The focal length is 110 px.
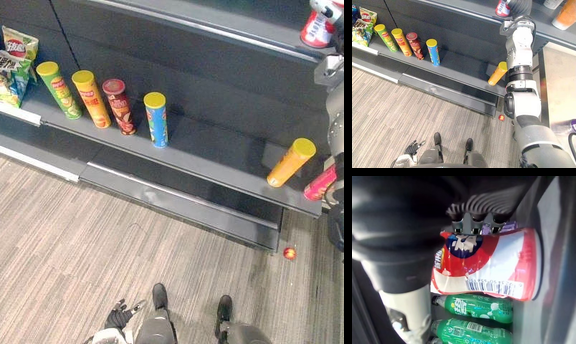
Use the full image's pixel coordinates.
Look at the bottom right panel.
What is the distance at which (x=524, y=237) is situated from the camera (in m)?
0.085

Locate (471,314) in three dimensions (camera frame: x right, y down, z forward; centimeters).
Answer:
(2.5, 12.3, 25.8)

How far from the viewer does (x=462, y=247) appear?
0.333ft

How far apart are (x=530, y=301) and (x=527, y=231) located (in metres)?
0.070

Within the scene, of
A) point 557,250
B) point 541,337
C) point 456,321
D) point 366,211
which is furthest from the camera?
point 456,321

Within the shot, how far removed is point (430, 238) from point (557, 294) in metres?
0.080

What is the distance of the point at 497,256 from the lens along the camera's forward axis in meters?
0.091

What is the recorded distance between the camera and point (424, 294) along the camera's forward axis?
71mm

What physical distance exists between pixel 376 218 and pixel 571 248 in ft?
0.288

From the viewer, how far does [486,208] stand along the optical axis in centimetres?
7.1

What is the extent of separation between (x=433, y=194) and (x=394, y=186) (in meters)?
0.014

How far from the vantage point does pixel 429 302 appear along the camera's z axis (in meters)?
0.078

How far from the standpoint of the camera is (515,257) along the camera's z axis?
85mm

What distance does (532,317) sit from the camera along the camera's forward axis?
102 millimetres

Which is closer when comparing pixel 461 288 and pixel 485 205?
pixel 485 205

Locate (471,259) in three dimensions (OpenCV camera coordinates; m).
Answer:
(0.010, -0.004, 0.098)

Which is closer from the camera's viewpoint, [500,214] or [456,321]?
[500,214]
